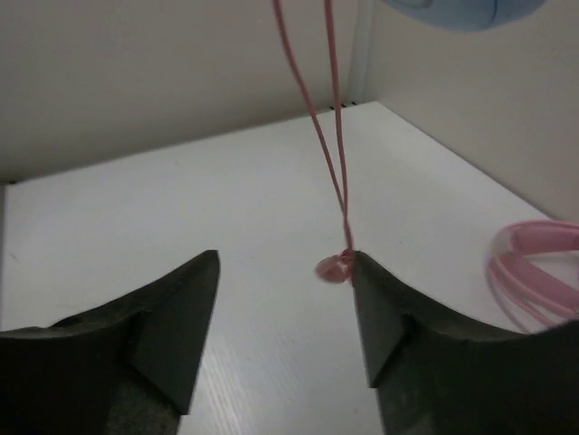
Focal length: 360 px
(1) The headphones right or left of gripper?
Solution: Right.
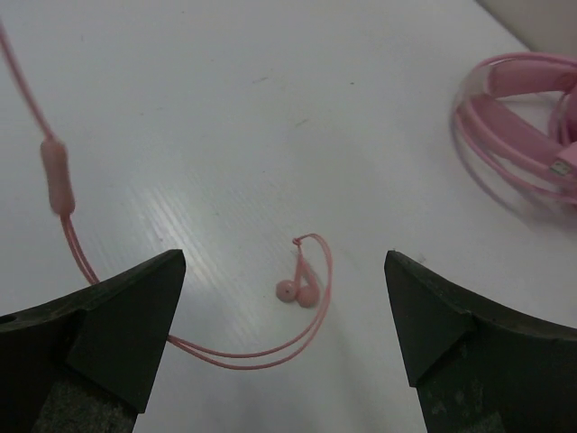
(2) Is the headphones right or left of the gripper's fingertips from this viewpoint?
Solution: Right.
